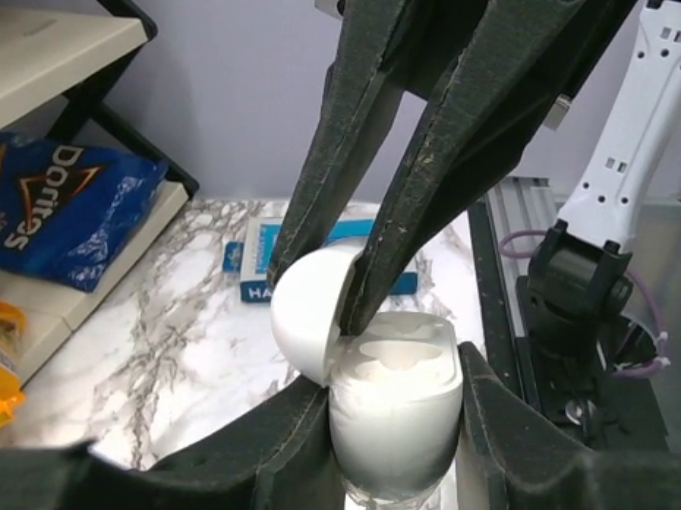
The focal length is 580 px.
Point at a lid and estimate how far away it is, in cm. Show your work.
Position in the image: (311, 290)
Edge pixels: (272, 293), (340, 311)
Apparent size = √((340 − 272)² + (311 − 293)²) = 70 px
True size ≈ 1.3 cm
Depth = focal length × true size ÷ apparent size = 580 × 1.3 ÷ 70 = 10.8 cm
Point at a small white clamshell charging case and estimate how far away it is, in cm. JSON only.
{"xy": [391, 378], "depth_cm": 10.9}
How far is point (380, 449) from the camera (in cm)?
10.5
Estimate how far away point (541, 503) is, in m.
0.043
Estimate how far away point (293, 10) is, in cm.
65.4
